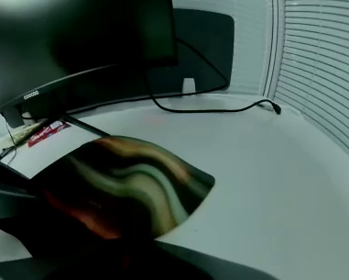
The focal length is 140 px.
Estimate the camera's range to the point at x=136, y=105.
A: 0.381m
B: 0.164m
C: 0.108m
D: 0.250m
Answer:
A
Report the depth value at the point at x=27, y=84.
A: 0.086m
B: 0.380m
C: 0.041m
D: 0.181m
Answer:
D
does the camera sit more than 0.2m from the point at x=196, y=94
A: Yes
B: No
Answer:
A
